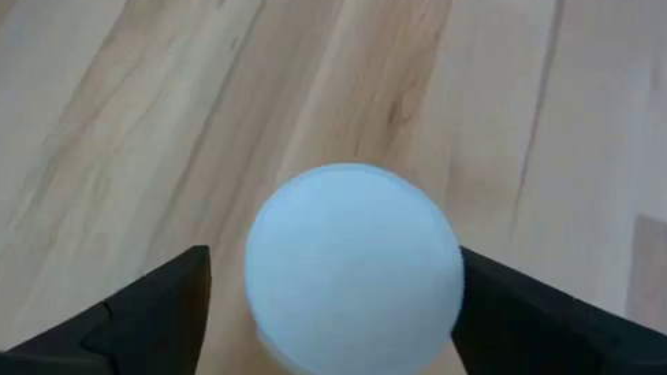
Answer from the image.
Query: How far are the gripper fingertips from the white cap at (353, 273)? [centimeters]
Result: 2.1cm
